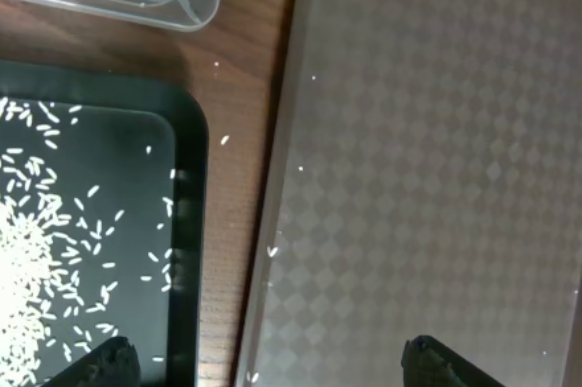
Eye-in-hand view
1. Should the TCP slide left or right to align with the black tray near (139, 114)?
left
2. Would the black tray near (139, 114) remain out ahead of the end effector after it moves 3 inches forward? Answer yes or no.
yes
